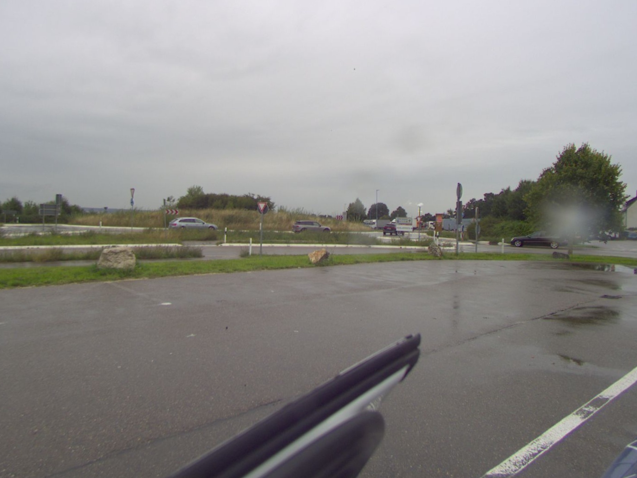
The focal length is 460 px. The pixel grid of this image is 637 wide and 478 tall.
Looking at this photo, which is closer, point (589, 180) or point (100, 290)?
point (100, 290)

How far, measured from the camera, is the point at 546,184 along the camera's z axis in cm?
2466

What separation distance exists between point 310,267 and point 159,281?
464 centimetres

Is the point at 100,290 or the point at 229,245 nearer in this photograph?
the point at 100,290

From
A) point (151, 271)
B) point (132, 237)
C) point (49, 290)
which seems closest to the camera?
point (49, 290)

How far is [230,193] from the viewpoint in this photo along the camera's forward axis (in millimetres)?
68572

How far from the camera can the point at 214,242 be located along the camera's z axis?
3425 cm

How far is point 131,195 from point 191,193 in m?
38.9

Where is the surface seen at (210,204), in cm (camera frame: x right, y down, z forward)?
(-1591, -484, 6576)

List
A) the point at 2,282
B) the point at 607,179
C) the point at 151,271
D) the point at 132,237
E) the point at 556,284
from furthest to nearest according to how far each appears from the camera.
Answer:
the point at 132,237
the point at 607,179
the point at 556,284
the point at 151,271
the point at 2,282

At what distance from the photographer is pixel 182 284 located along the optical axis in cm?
889

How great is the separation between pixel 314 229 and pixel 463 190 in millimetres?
24027

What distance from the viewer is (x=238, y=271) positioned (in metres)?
11.5

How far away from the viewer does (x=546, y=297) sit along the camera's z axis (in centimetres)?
937

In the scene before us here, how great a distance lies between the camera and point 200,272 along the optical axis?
1090 cm

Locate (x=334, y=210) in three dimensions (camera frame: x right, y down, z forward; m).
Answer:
(2.02, -3.74, 62.67)

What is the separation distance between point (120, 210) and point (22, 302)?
55467 mm

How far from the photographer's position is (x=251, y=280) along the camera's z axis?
997 centimetres

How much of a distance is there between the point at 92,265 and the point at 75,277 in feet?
3.26

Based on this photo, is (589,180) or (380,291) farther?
(589,180)

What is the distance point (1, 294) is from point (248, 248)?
66.5 feet

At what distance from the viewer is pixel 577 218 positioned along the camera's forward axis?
24.3 metres

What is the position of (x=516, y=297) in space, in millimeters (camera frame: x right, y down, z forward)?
(3752, 1058, 9363)
